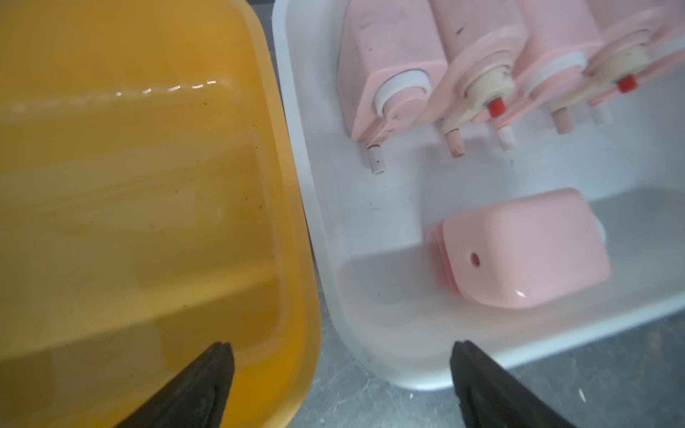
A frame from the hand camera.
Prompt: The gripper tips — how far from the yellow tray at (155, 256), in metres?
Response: Approximately 0.159 metres.

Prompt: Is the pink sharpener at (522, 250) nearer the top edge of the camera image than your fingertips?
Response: Yes.

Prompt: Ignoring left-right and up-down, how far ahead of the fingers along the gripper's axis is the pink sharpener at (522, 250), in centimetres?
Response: It's 4.0 centimetres.

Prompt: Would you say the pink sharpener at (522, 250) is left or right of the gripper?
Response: Going by the photo, right.

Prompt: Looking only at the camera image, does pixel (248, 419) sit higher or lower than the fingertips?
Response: In the camera image, pixel (248, 419) appears lower than the fingertips.

